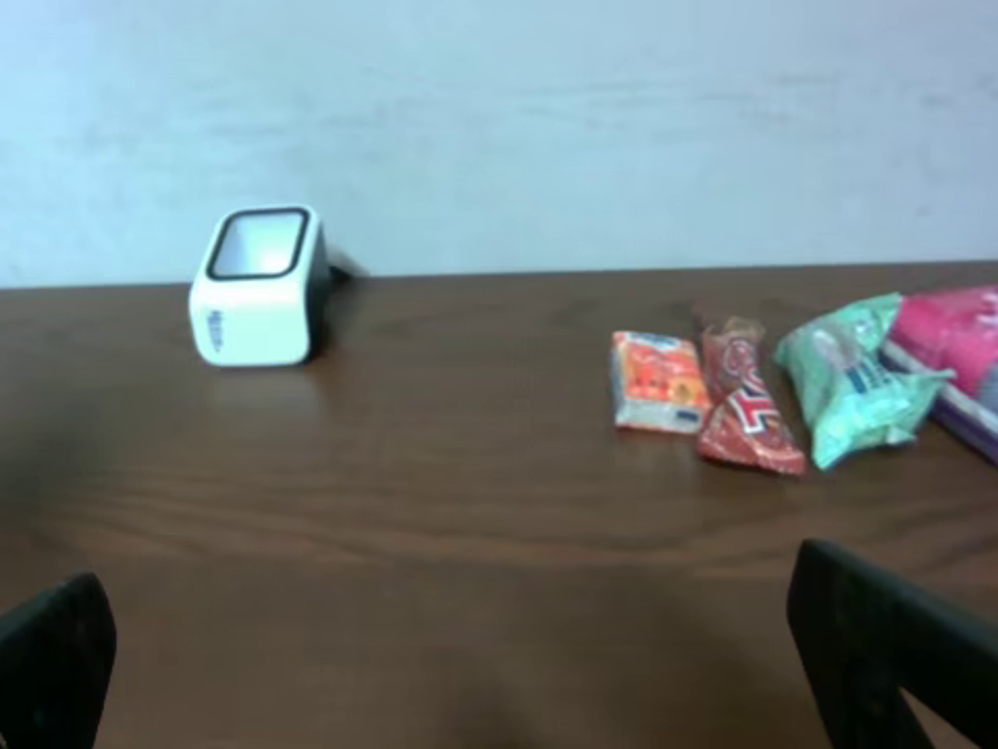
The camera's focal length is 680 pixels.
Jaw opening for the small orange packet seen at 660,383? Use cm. 5.2 cm
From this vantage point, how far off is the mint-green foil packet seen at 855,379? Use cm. 36.3 cm
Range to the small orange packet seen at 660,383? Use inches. 15.5 in
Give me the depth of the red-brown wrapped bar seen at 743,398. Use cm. 37.2 cm
